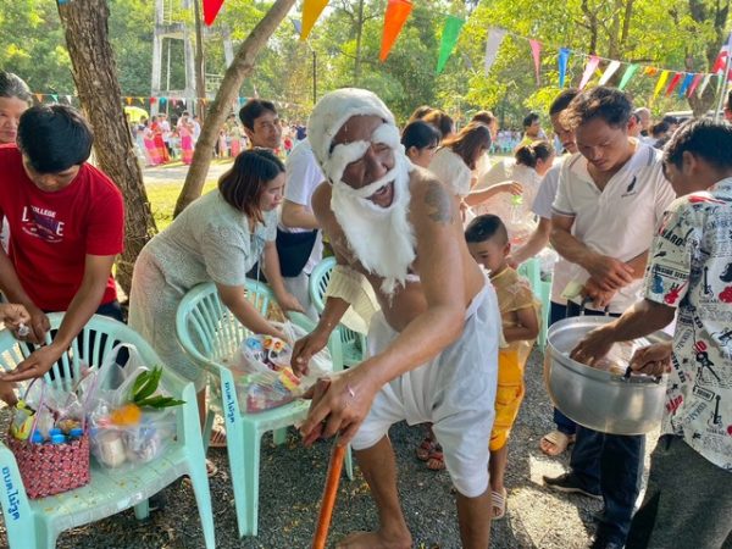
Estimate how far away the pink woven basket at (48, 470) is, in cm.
173.7
